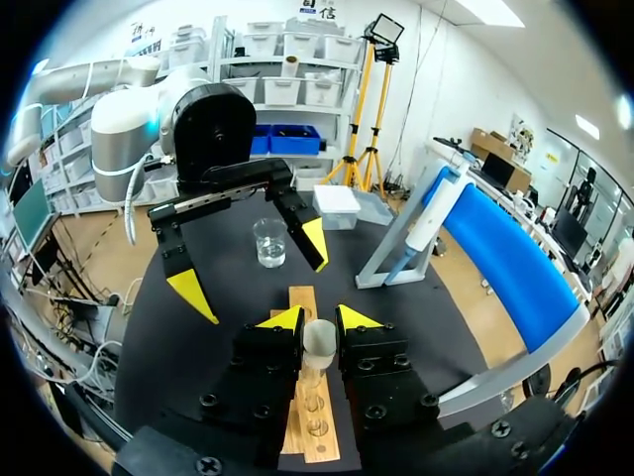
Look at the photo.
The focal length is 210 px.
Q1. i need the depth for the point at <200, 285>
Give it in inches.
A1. 4.4 in.

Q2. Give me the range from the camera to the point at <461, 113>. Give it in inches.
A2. 82.6 in.

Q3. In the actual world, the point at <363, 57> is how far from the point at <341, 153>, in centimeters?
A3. 93.5 cm.

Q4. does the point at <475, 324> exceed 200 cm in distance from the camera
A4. No.

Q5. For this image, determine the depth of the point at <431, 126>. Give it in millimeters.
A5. 2208 mm.

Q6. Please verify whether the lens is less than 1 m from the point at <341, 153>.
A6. No.

